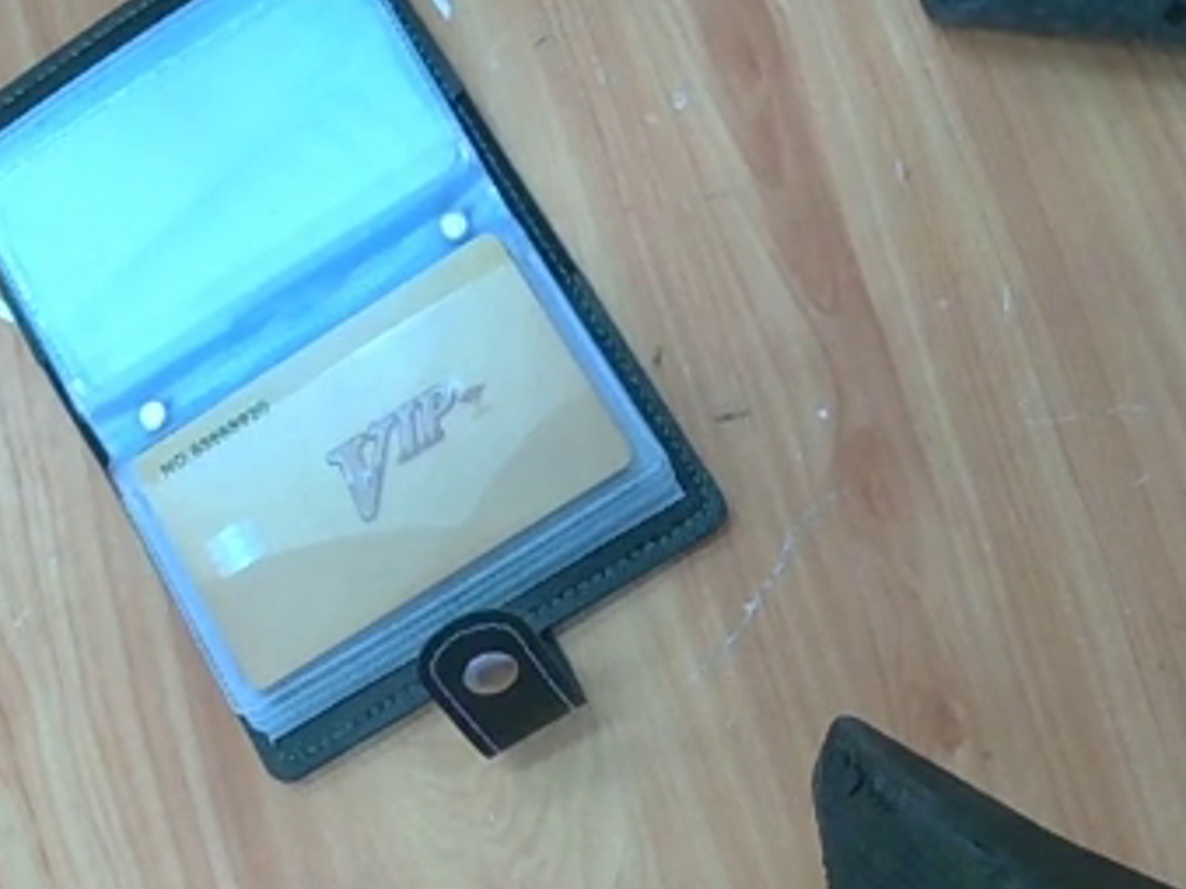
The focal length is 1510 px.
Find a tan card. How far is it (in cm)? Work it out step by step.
Location: (425, 432)
Edge pixels: (194, 573), (566, 343)
Span in pixels = √((566 − 194)² + (573 − 343)²) = 437 px
Physical span ≈ 8.4 cm
Distance = focal length × physical span ÷ span in pixels = 1510 × 8.4 ÷ 437 = 29.0 cm
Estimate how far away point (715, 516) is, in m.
0.288
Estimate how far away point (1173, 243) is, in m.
0.282
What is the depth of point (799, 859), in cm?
28.4
